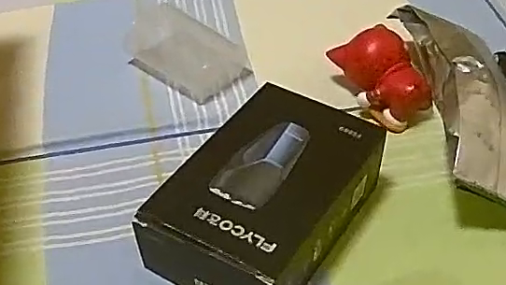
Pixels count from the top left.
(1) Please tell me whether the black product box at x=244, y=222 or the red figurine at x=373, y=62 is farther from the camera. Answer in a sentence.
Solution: Of the two, the black product box at x=244, y=222 and the red figurine at x=373, y=62, the farther is the red figurine.
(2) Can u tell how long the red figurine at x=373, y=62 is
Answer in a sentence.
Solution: At full length, the red figurine at x=373, y=62 measures close to 65 mm.
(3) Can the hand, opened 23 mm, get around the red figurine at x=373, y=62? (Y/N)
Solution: N
